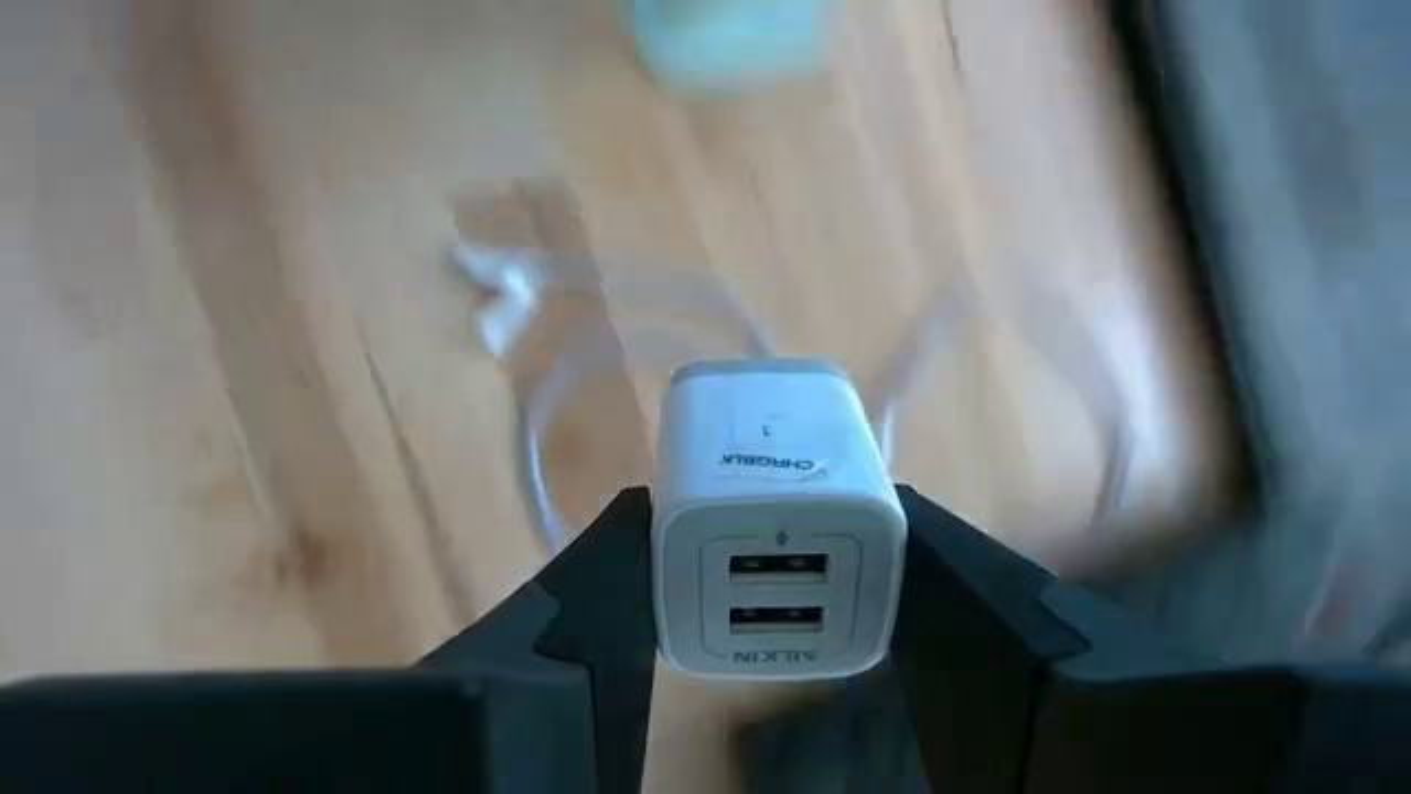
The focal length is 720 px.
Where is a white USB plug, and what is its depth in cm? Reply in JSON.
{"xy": [777, 508], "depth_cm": 8.2}
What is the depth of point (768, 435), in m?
0.092
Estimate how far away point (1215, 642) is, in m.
0.292
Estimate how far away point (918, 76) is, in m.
0.312
